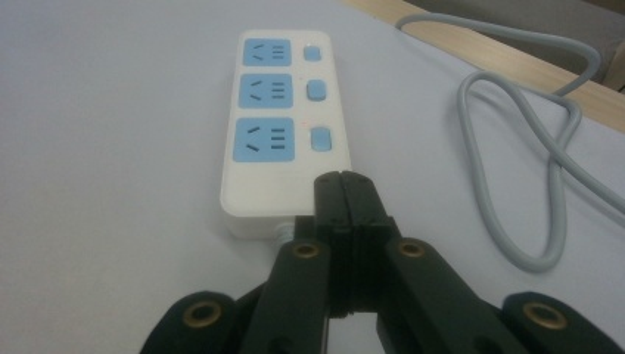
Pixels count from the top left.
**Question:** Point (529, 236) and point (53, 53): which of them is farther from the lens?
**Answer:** Point (53, 53) is more distant.

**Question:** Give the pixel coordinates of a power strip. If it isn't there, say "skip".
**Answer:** (282, 124)

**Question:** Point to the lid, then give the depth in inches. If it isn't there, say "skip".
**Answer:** skip

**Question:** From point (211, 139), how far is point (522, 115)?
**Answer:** Approximately 9.5 in.

